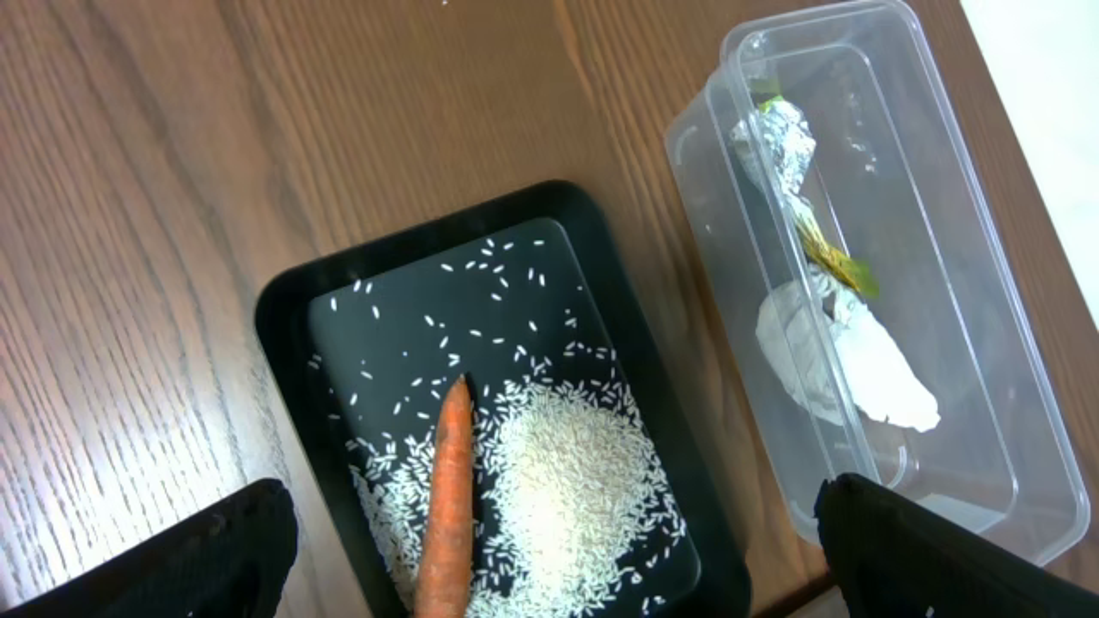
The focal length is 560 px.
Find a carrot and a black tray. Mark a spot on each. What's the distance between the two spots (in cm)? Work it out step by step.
Carrot: at (449, 543), depth ≈ 28.6 cm
Black tray: at (546, 215), depth ≈ 33.6 cm
Offset across the image ≈ 18.4 cm
Depth offset = 33.6 − 28.6 = 5.0 cm
Straight-line distance = √(offset across the image² + depth offset²) = √(18.4² + 5.0²) = 19.1 cm
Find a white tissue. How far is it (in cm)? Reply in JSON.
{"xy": [890, 395], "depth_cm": 34.4}
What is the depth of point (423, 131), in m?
0.327
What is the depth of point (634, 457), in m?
0.336
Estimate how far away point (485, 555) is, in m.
0.309
